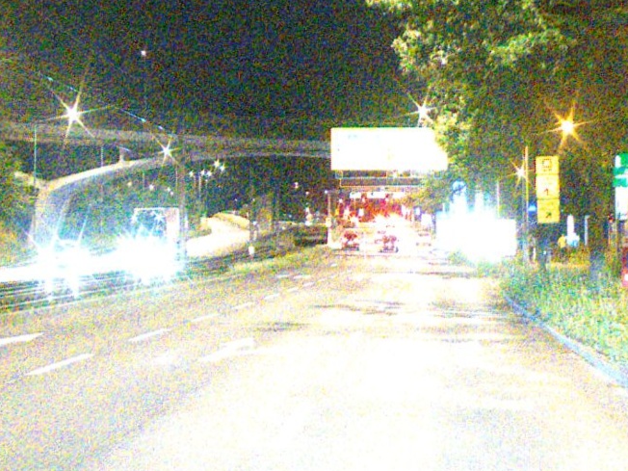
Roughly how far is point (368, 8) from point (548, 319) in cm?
685

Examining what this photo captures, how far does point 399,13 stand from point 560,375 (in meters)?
11.9

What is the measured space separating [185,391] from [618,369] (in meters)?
5.23

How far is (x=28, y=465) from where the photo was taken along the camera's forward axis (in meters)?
10.7

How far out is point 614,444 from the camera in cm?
1188

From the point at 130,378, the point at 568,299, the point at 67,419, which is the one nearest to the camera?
the point at 67,419

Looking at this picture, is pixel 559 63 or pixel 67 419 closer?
pixel 67 419

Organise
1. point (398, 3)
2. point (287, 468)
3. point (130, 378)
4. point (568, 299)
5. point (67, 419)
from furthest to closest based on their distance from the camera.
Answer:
point (568, 299), point (398, 3), point (130, 378), point (67, 419), point (287, 468)

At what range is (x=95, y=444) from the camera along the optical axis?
467 inches

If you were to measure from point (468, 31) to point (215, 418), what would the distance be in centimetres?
1744

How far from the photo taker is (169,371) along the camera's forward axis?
18.5 m

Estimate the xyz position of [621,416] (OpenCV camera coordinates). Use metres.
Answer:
(2.78, 1.56, 13.90)

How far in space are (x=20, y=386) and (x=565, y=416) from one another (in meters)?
5.80

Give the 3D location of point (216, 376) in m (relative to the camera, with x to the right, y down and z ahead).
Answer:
(-1.09, 1.52, 17.79)

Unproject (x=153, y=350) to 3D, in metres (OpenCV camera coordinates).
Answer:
(-2.21, 1.52, 21.91)

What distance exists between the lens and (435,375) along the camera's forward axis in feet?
60.2

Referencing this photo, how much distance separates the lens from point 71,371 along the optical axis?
18.5 m

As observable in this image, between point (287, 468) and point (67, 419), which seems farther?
point (67, 419)

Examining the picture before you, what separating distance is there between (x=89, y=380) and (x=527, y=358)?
6.58 metres

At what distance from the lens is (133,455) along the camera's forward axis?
11.3m

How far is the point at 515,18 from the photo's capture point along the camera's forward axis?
33.4m

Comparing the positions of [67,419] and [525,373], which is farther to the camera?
[525,373]

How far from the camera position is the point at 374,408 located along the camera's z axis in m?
14.5
